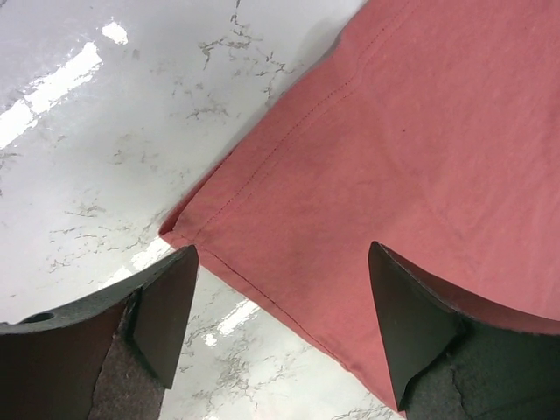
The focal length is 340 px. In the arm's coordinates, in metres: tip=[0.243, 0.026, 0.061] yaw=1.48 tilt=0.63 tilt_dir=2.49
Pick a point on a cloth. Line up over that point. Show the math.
Cloth: at (415, 144)
Going straight down, the gripper lands at: (248, 214)
Offset right in the picture ≈ 0.110 m
Offset up in the picture ≈ 0.033 m
Picture right, in the arm's axes = (cos(yaw), sin(yaw)) = (cos(1.48), sin(1.48)) = (0.091, 0.996)
Picture up, in the arm's axes = (-sin(yaw), cos(yaw)) = (-0.996, 0.091)
Move = offset right × picture right + offset up × picture up = 0.110 × (0.091, 0.996) + 0.033 × (-0.996, 0.091) = (-0.023, 0.113) m
Target = tip + move = (0.243, 0.026) + (-0.023, 0.113) = (0.220, 0.139) m
Distance to move = √((-0.023)² + 0.113²) = 0.115 m
Lined up before moving (within 0.02 m)? 0.115 ≥ 0.02, so no
